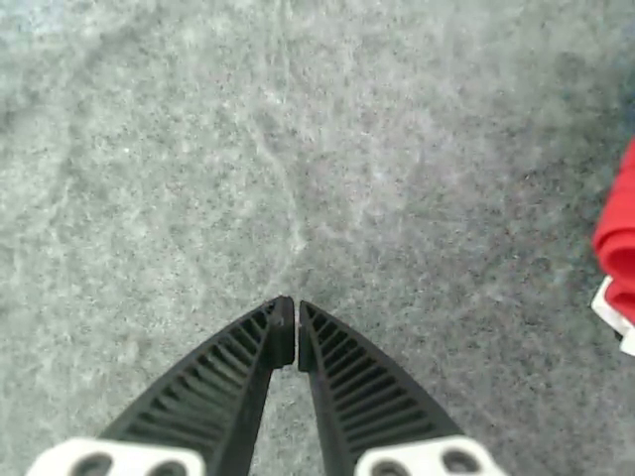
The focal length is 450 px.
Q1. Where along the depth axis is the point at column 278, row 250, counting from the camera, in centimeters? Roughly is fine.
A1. Maybe 15 cm.

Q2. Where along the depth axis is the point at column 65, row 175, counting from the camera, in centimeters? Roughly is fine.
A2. Maybe 15 cm.

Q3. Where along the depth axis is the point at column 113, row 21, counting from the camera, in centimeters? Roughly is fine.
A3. Maybe 16 cm.

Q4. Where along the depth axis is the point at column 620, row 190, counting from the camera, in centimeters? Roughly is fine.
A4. Maybe 9 cm.

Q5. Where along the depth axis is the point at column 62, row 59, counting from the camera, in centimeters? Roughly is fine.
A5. Maybe 16 cm.

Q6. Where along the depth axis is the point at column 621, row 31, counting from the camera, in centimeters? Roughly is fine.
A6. Maybe 16 cm.

